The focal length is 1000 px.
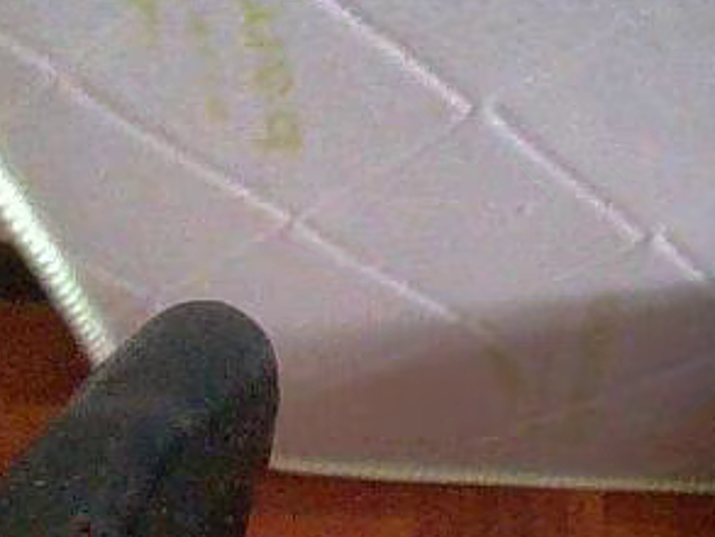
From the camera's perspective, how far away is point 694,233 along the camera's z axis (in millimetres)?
419

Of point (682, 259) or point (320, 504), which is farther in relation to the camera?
point (320, 504)

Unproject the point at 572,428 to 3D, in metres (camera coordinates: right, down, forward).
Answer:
(0.131, 0.098, 0.596)

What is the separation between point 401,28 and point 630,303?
19.6 cm

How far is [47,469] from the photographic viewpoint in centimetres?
7.3

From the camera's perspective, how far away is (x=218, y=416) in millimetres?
84

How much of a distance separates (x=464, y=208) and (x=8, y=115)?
7.04 inches

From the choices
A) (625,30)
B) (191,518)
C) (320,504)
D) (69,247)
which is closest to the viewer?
(191,518)

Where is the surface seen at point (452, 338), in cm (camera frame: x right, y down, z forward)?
(4.9, 3.6, 51.1)

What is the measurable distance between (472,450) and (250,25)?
0.364 meters

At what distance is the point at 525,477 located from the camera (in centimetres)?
66.1

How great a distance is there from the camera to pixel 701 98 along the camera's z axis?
35.4cm

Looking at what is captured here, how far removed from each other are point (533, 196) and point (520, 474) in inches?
11.93

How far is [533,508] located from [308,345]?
9.21 inches

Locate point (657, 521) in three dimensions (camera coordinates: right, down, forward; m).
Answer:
(0.206, 0.174, 0.655)

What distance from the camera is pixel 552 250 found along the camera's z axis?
439mm

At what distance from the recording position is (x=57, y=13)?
1.179 ft

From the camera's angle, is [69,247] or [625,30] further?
[69,247]

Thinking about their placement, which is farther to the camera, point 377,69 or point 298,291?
point 298,291

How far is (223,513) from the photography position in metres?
0.085

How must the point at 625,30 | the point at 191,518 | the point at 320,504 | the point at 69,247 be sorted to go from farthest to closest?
the point at 320,504, the point at 69,247, the point at 625,30, the point at 191,518

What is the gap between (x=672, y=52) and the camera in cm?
33.7

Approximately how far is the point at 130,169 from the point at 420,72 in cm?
13.3
